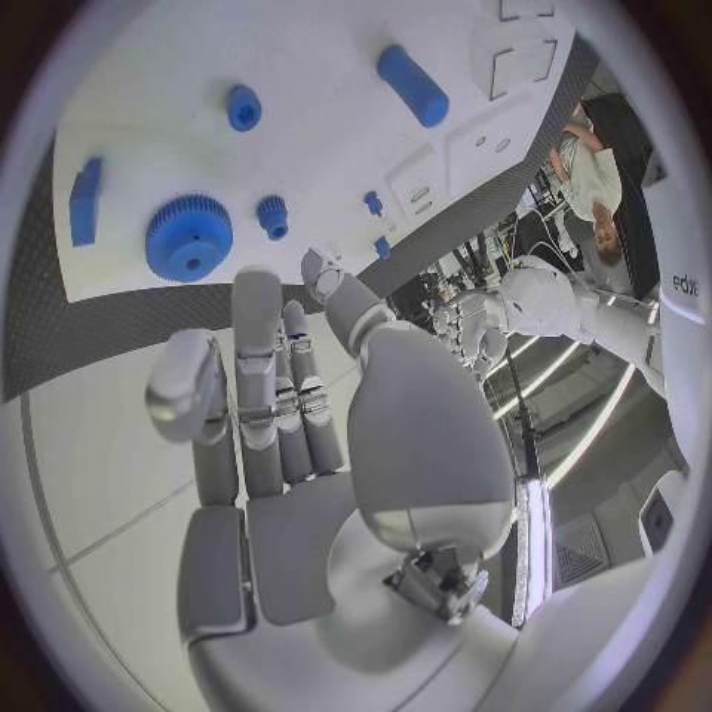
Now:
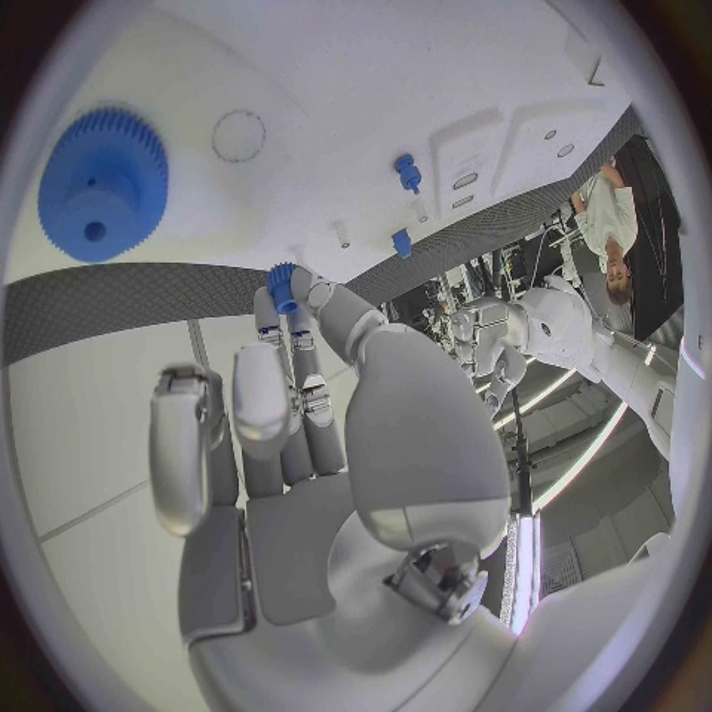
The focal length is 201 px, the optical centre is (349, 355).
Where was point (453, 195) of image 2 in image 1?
[413, 206]
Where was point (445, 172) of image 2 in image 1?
[402, 194]
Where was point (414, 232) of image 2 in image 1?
[389, 238]
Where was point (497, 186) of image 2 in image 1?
[449, 190]
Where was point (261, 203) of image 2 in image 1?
[281, 241]
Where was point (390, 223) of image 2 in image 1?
[370, 235]
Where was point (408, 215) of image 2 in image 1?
[381, 228]
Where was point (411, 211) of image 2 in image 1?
[383, 224]
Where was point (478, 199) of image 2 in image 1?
[436, 203]
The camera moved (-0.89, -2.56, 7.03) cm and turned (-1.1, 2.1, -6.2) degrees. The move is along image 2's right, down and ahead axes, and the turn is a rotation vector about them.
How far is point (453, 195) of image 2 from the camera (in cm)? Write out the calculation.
Same point in image 1: (413, 206)
Lens distortion: too large to triangulate
Estimated depth ≈ 15.3 cm
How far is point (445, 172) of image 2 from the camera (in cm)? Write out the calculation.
Same point in image 1: (402, 194)
Lens distortion: too large to triangulate
Estimated depth ≈ 12.3 cm
